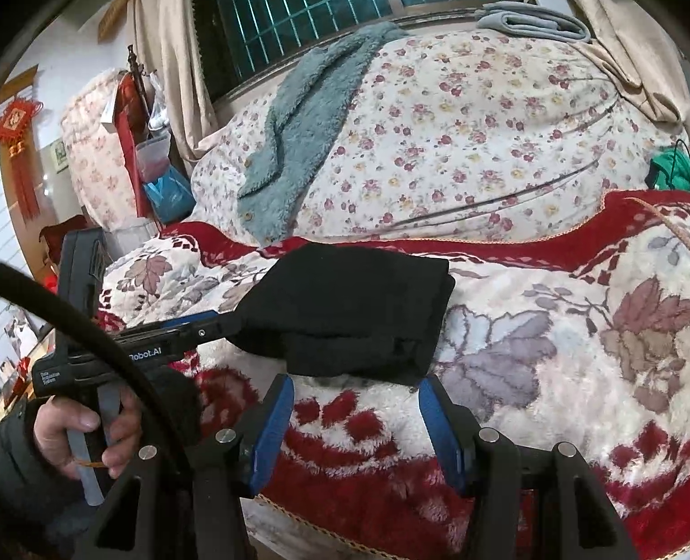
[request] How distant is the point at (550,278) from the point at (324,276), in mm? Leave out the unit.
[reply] 307
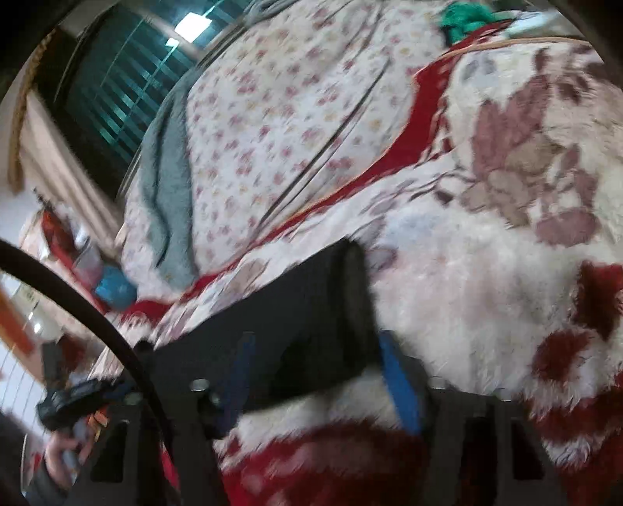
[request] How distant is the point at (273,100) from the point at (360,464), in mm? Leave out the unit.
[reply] 633
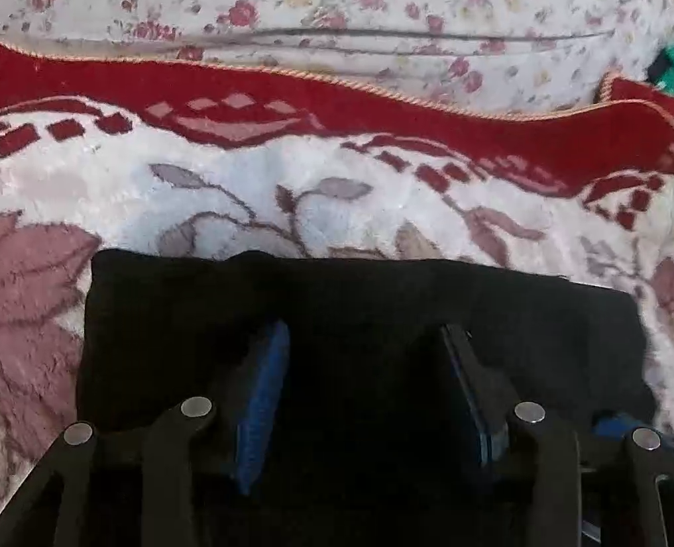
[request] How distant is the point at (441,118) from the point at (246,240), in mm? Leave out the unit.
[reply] 269
